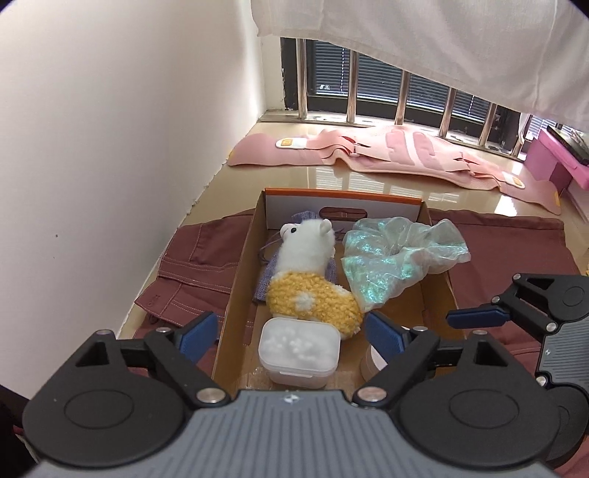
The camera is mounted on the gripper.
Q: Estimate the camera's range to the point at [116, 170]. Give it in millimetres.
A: About 276 mm.
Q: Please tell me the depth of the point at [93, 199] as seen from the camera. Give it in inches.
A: Around 9.7 in.
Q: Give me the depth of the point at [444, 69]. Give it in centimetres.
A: About 46.0 cm.
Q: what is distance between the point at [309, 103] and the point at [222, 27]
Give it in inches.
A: About 15.1 in.
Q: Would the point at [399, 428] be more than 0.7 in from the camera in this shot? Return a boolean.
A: True
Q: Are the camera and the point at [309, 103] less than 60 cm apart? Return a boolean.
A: False
